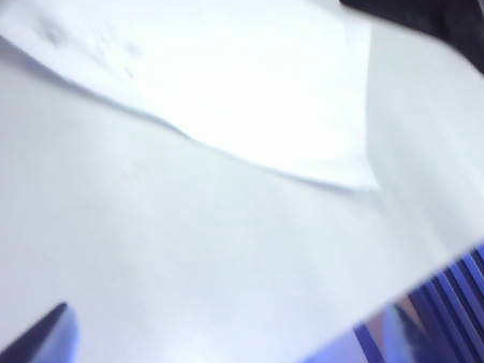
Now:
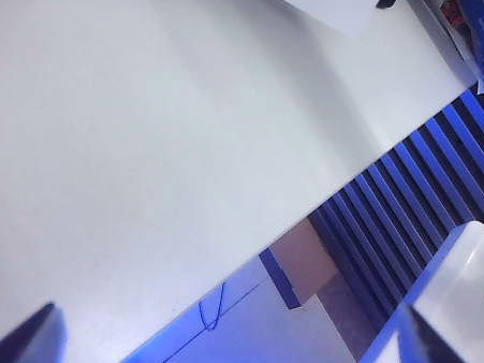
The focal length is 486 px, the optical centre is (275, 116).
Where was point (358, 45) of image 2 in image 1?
[474, 117]
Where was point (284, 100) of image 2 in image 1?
[397, 167]
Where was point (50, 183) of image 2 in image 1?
[189, 227]
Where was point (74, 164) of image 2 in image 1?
[209, 212]
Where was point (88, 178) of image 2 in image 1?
[219, 226]
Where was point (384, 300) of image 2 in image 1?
out of view
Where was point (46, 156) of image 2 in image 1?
[187, 202]
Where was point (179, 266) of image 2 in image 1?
[293, 320]
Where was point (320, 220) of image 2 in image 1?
[419, 295]
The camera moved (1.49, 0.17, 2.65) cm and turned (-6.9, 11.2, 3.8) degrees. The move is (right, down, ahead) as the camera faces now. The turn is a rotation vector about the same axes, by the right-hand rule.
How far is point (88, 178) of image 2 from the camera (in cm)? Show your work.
Match in image 1: (219, 226)
Lens distortion: small
Corrected for the turn = (219, 226) rotated by (6.9, -11.2, -3.8) degrees = (127, 176)
Disparity in x = 127 - 88 = 39 px
Pixels from centre = 127 - 275 = -148 px
Depth = (focal length * move right - pixels from centre * move ahead) / disparity = (486 * 1.49 - (-148) * 2.65) / 39 = (724.14 - (-392.2)) / 39 = 1116.34 / 39 = 28.6 cm
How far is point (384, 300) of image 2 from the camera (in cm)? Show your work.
Match in image 1: out of view, so can't triangulate
Depth: about 128.8 cm
